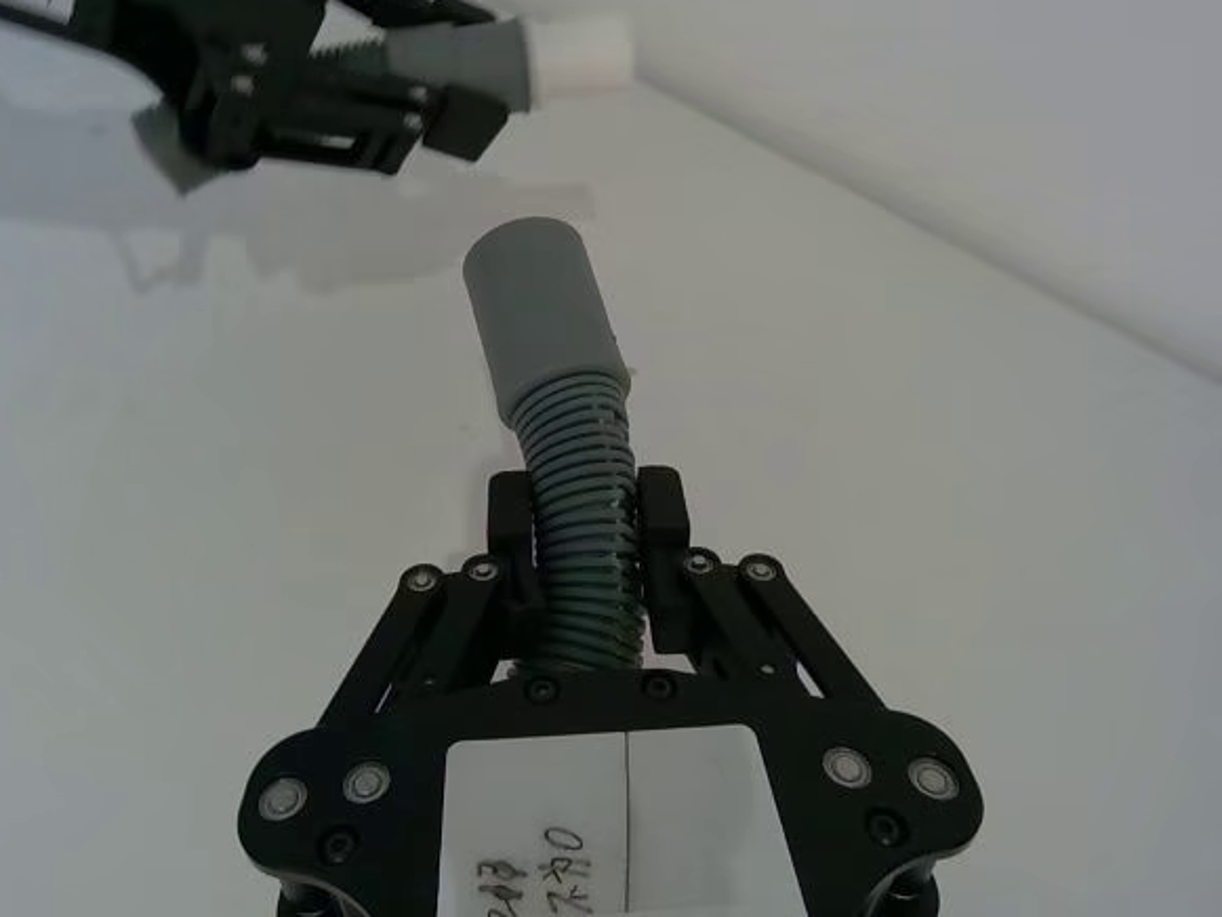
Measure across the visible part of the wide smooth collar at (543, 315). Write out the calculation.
True size ≈ 2.6 cm
Edge pixels: (480, 336), (602, 296)
Apparent size = sqrt((602 - 480)^2 + (336 - 296)^2) = 128 px
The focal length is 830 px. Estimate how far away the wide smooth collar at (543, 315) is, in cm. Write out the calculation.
Depth = focal length * true size / apparent size = 830 * 2.6 / 128 = 16.9 cm
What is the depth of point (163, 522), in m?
0.222
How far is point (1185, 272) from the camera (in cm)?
28.4
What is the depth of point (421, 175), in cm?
30.7
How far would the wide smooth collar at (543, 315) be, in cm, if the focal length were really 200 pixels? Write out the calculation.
Depth = focal length * true size / apparent size = 200 * 2.6 / 128 = 4.1 cm
